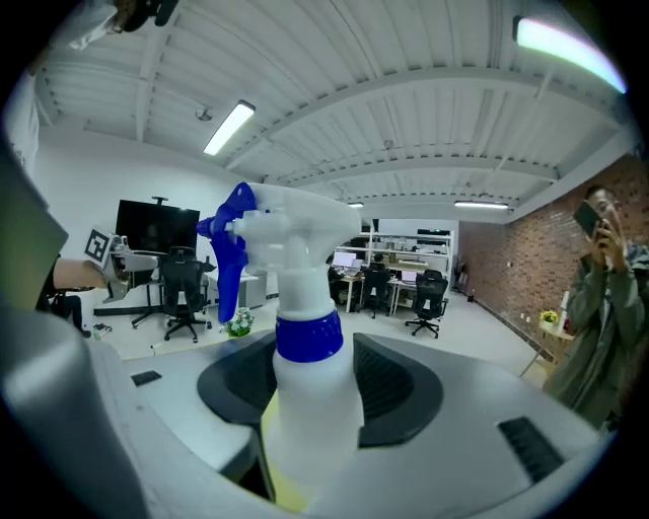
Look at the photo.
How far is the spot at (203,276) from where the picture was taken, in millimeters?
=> 1876mm
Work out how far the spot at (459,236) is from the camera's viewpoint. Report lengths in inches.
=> 179.3in
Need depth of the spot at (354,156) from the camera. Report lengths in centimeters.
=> 223.8cm
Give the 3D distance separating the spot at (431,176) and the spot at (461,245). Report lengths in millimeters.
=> 4089mm
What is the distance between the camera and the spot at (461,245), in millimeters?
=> 4541mm
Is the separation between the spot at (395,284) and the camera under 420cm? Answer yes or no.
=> yes
